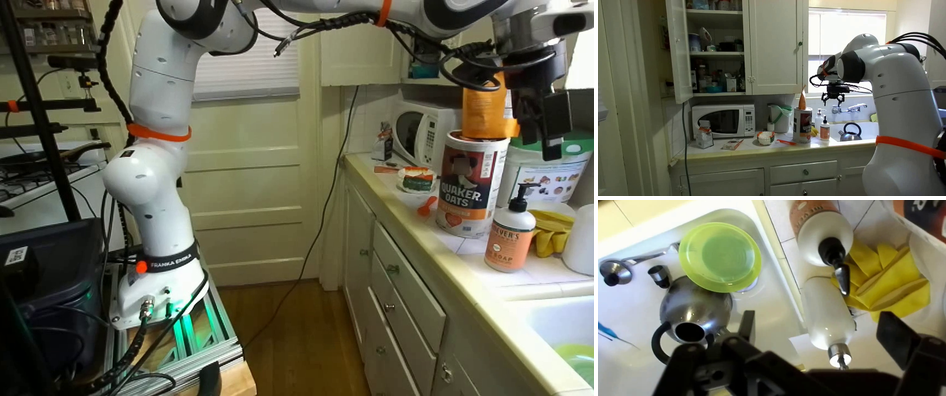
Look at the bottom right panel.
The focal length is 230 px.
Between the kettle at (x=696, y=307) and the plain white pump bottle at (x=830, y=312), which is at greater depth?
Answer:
kettle
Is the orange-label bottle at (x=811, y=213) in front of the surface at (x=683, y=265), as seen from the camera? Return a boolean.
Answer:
true
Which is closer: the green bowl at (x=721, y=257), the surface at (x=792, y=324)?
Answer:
green bowl at (x=721, y=257)
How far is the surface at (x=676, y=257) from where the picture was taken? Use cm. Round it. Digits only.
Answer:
59
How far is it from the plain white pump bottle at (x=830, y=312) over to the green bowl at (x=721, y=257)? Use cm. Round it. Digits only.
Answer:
30
